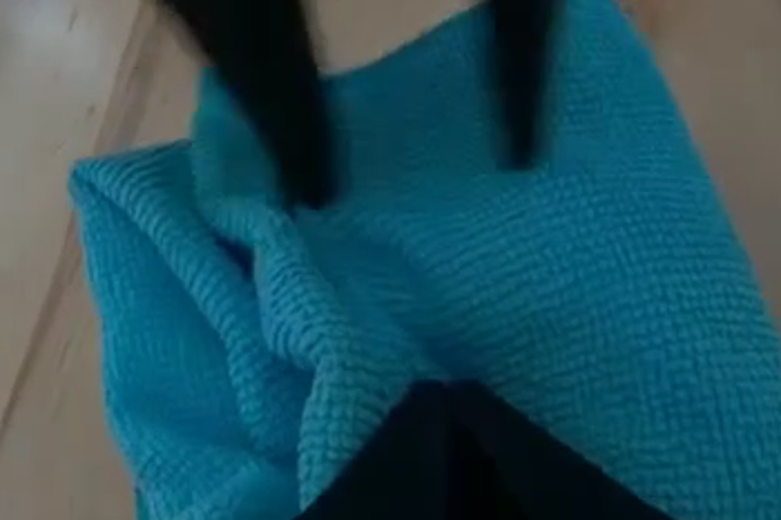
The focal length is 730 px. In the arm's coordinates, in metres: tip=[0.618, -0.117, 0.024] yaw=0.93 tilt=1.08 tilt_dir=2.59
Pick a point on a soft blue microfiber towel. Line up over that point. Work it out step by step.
Soft blue microfiber towel: at (550, 280)
Spot straight below the gripper: (470, 472)
Error right in the image ≈ 0.016 m
Error up in the image ≈ 0.017 m
Image right, in the arm's axes = (cos(yaw), sin(yaw)) = (cos(0.93), sin(0.93)) = (0.598, 0.802)
Image up, in the arm's axes = (-sin(yaw), cos(yaw)) = (-0.802, 0.598)
Move = error right · image right + error up · image up = 0.016 · (0.598, 0.802) + 0.017 · (-0.802, 0.598) = (-0.004, 0.023) m
New position = tip + move = (0.618, -0.117) + (-0.004, 0.023) = (0.614, -0.094) m
Length of the move = √((-0.004)² + 0.023²) = 0.023 m
Lined up before the move (within 0.02 m)? 0.023 ≥ 0.02, so no
